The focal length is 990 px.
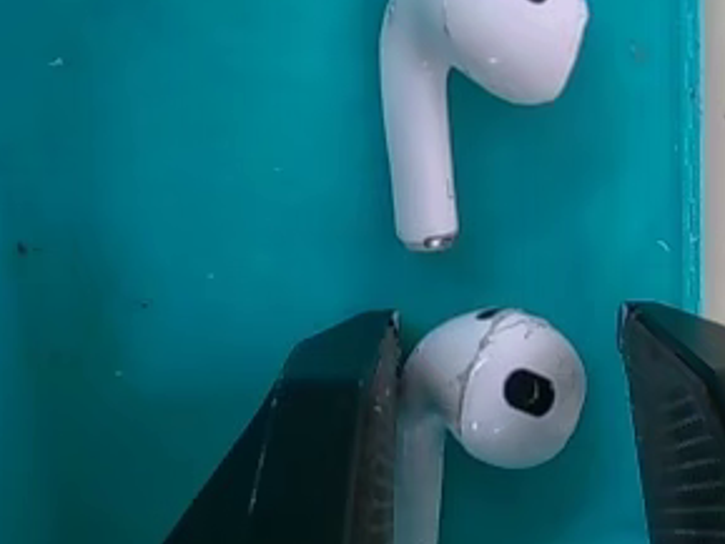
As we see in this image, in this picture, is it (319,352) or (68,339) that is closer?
(319,352)

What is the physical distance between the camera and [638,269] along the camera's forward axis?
11.6 centimetres

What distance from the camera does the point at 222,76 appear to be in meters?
0.109

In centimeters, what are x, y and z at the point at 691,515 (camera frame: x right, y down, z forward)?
(2.6, 1.9, 7.6)

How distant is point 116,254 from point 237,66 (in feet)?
0.083

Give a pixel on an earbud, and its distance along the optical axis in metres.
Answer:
(515, 387), 0.094 metres

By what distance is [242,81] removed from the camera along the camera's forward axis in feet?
0.359

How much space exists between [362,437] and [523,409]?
0.026 metres

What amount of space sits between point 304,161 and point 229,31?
0.053 feet

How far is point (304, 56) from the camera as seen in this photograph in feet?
0.357

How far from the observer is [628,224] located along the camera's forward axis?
11.5cm

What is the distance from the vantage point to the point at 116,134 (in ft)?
0.362

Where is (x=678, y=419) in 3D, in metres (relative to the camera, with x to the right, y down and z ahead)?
(0.026, 0.012, 0.079)

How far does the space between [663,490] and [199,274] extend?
57mm

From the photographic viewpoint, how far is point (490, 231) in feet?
0.374

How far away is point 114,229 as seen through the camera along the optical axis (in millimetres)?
113
